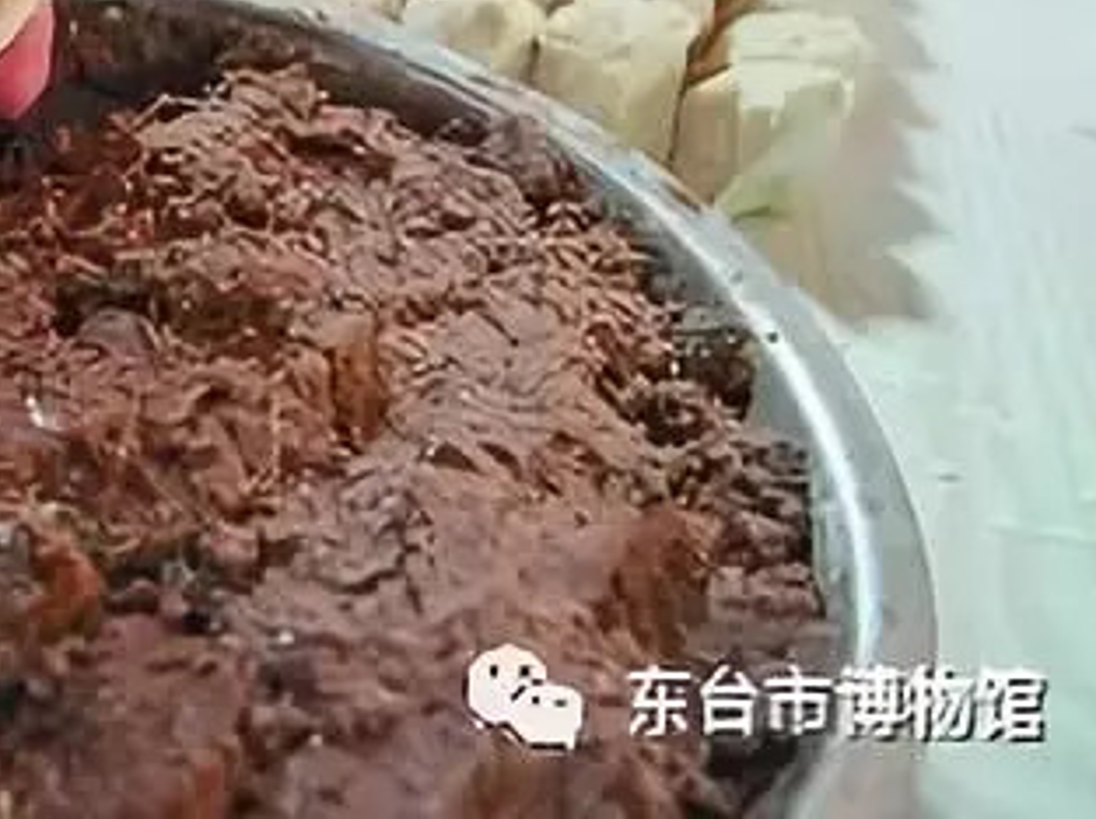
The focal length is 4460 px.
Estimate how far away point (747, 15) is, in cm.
112.3
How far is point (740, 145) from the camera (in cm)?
106.7
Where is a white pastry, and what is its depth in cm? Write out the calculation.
Position in the image: (761, 134)
Edge pixels: (681, 180), (852, 78)
Apparent size = sqrt((852 - 681)^2 + (180 - 78)^2) = 199 px
Physical size ≈ 4.8 cm
Depth = focal length * physical size / apparent size = 4460 * 4.8 / 199 = 107.6 cm
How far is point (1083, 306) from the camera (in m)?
1.074
